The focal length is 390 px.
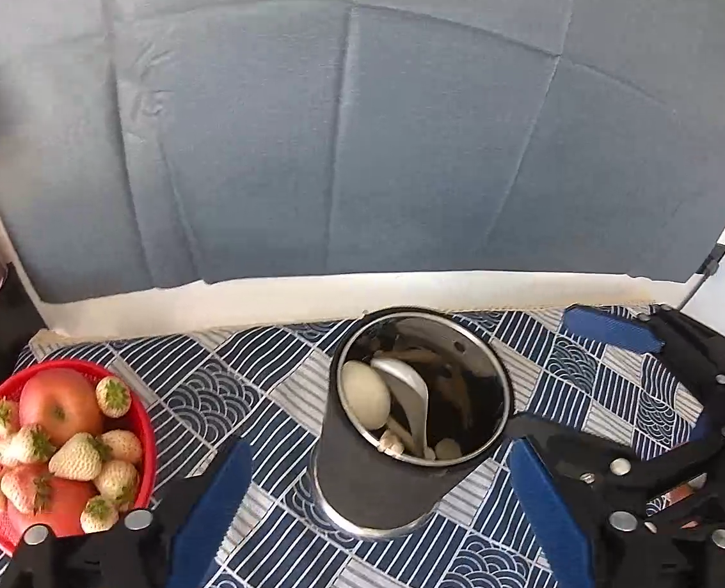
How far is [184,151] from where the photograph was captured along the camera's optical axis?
316 mm

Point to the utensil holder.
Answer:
[413, 426]

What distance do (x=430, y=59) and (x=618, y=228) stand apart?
1.301 ft

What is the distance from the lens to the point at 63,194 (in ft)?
1.00

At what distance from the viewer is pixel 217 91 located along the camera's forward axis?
0.932 feet

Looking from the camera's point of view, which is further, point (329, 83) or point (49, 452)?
point (329, 83)

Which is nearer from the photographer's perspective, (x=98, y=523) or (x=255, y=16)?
(x=98, y=523)

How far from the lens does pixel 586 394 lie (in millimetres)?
412

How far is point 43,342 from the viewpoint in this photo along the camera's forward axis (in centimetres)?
35.4

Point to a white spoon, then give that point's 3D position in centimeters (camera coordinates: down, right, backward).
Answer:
(406, 388), at (5.8, 2.7, -23.8)

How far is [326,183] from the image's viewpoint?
14.82 inches

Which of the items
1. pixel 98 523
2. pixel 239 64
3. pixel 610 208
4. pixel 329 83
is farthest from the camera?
pixel 610 208

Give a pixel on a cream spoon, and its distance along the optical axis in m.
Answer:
[365,397], 0.218 m

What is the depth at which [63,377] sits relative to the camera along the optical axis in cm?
23.4

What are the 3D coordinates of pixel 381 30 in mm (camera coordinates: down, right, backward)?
(-219, 13, -273)

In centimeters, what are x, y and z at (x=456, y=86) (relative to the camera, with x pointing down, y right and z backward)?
(-19.3, 8.3, -32.0)

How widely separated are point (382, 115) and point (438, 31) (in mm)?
95

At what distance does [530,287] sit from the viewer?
1.785ft

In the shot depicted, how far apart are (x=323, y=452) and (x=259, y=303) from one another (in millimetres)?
243

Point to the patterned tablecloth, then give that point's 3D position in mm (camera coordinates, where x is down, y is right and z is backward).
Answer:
(265, 369), at (72, -95, -374)

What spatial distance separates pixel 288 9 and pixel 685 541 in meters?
0.36
